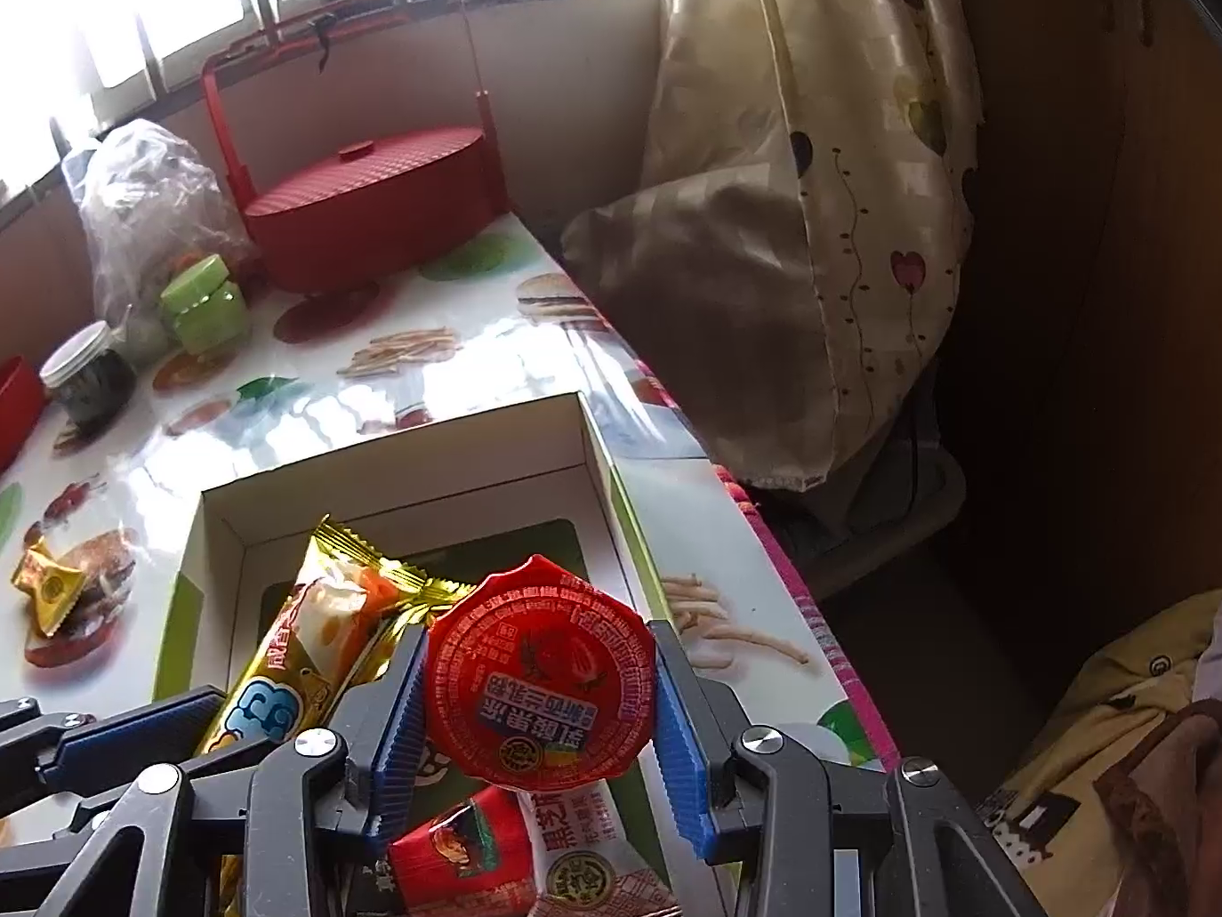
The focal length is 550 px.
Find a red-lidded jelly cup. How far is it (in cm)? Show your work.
Pixel: (541, 672)
Edges: (424, 674), (655, 674)
Size in the image = 655 − 424 = 231 px
Actual size ≈ 4.5 cm
Depth = focal length × actual size ÷ size in the image = 550 × 4.5 ÷ 231 = 10.7 cm
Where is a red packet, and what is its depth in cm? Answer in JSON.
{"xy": [465, 859], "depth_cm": 10.8}
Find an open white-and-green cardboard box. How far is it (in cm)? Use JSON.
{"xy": [394, 477], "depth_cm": 19.1}
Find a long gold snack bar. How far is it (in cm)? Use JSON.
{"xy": [305, 646], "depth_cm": 12.3}
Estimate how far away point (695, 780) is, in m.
0.071
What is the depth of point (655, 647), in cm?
10.1
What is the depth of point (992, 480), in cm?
54.4
